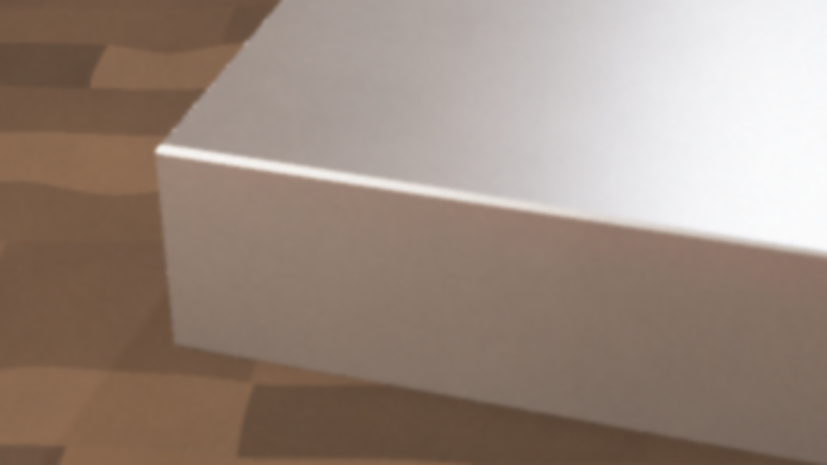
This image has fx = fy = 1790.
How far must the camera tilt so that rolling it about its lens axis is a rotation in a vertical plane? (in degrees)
34°
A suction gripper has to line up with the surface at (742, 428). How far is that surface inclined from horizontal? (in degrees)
90°
